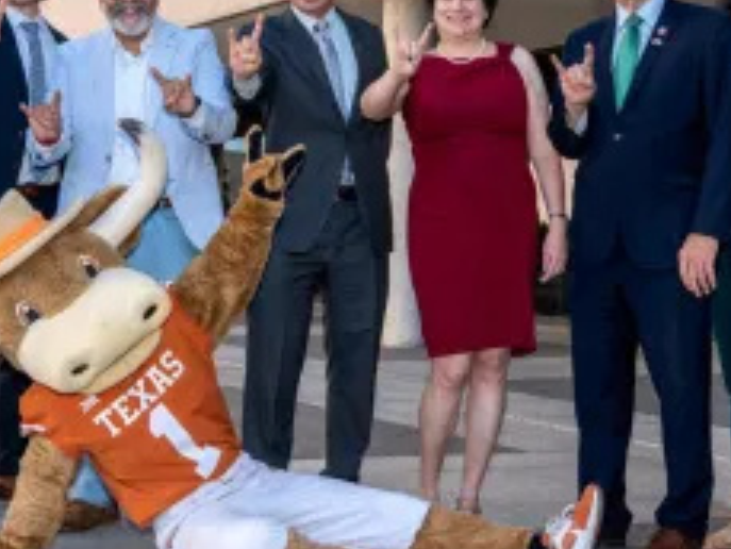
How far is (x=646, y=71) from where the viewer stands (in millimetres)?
4820

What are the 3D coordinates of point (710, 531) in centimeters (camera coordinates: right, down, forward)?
(130, 96, 557)

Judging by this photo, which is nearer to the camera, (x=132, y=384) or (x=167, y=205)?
(x=132, y=384)

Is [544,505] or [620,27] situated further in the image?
[544,505]

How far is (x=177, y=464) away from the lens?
4305 millimetres

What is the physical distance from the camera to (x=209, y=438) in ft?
14.3

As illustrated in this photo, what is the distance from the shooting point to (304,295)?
16.7 ft

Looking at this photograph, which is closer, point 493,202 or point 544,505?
point 493,202

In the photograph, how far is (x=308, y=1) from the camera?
16.4 feet

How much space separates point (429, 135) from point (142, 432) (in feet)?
4.96

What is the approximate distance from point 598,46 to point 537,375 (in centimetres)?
679

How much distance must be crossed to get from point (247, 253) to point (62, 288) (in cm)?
61

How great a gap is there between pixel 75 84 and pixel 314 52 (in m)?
0.94

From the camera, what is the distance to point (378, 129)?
5192mm

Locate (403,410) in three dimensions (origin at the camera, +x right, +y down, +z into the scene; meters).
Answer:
(0.24, 0.83, 9.03)

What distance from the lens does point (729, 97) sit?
15.4 ft

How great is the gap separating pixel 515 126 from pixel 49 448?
75.2 inches

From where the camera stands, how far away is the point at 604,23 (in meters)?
5.05

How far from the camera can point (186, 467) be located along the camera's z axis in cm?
431

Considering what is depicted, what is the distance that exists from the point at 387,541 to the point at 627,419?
115 centimetres

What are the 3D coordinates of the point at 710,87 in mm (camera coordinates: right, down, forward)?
(1143, -619, 4730)
